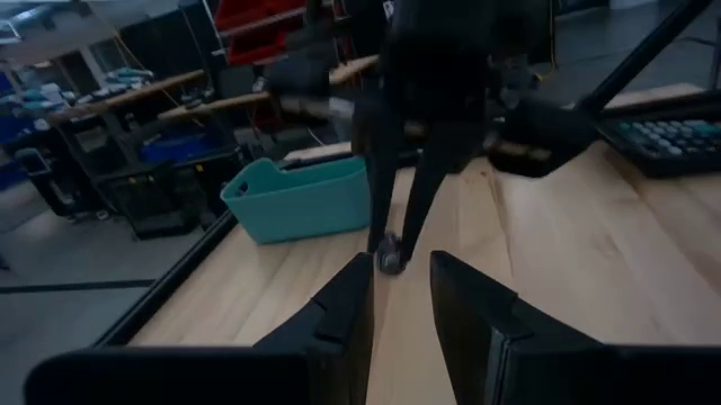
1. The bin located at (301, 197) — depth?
42.0 cm
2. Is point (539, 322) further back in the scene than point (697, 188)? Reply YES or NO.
NO
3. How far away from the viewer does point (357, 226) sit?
45.0 cm
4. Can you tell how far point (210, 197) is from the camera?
239.8 cm
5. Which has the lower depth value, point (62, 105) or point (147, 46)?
point (62, 105)
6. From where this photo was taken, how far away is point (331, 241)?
45.2 cm
